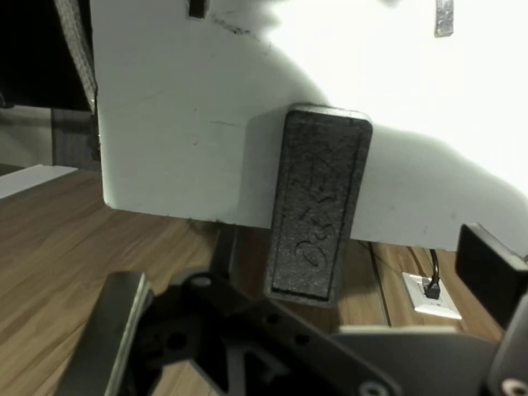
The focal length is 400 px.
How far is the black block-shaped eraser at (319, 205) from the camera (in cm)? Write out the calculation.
Actual span ≈ 4.7 cm
Opposite edges: (275, 197), (354, 212)
Span in the image = sqrt((354 - 275)^2 + (212 - 197)^2) = 80 px
Depth = focal length * actual span / span in the image = 400 * 4.7 / 80 = 23.5 cm
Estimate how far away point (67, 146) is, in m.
1.309
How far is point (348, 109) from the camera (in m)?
0.256
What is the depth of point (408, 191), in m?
0.265
